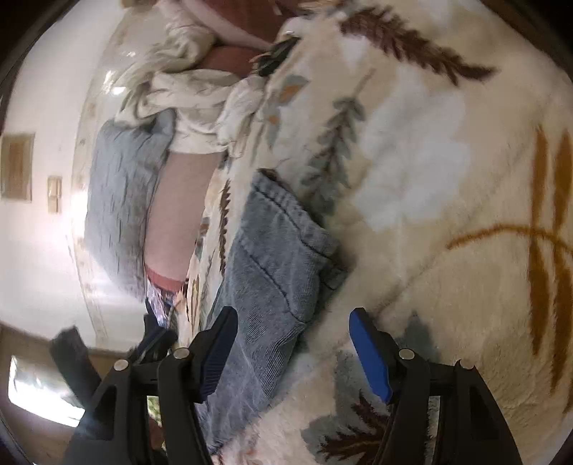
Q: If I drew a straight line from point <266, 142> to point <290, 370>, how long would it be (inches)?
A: 11.5 in.
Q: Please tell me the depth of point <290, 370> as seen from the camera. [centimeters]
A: 17.6 cm.
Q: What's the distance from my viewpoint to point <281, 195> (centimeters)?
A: 17.7 cm.
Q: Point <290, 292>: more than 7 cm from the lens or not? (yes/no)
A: Yes.
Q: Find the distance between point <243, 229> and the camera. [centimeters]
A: 19.9 cm.
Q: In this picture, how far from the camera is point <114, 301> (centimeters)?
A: 93.7 cm.
